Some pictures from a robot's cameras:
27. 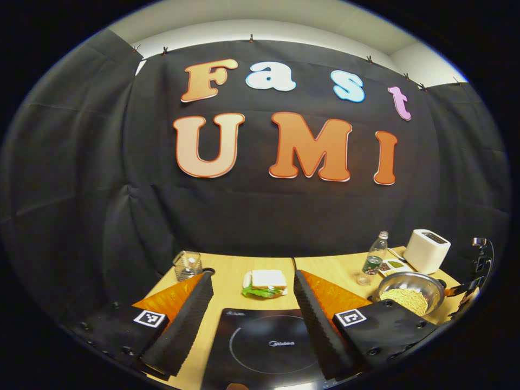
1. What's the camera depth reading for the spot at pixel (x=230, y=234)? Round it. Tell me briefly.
Looks like 70 cm.
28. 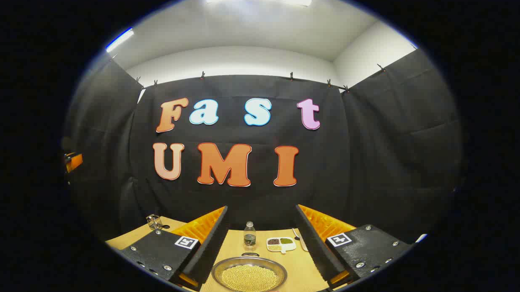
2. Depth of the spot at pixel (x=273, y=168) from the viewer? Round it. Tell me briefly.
Estimated at 84 cm.
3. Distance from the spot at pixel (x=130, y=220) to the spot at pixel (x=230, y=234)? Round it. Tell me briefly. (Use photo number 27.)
Somewhere around 49 cm.
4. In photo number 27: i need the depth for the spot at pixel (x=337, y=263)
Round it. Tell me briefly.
Estimated at 62 cm.
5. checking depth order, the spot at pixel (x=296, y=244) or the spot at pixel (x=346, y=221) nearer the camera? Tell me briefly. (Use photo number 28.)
The closer one is the spot at pixel (x=296, y=244).
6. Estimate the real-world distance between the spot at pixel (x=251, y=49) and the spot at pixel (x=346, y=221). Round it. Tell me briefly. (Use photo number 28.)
I get 251 cm.
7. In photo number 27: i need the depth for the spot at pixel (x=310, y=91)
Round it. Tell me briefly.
The spot at pixel (x=310, y=91) sits about 59 cm away.
